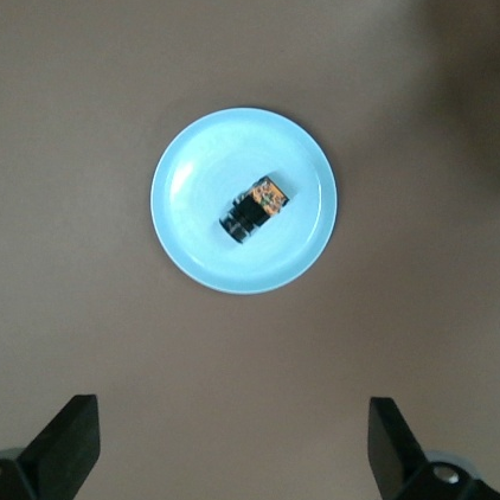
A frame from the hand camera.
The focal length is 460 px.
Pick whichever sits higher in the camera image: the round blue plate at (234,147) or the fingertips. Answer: The round blue plate at (234,147).
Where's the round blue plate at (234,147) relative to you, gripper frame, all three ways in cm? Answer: 1.9 centimetres to the left / 13.6 centimetres up / 30.3 centimetres forward.
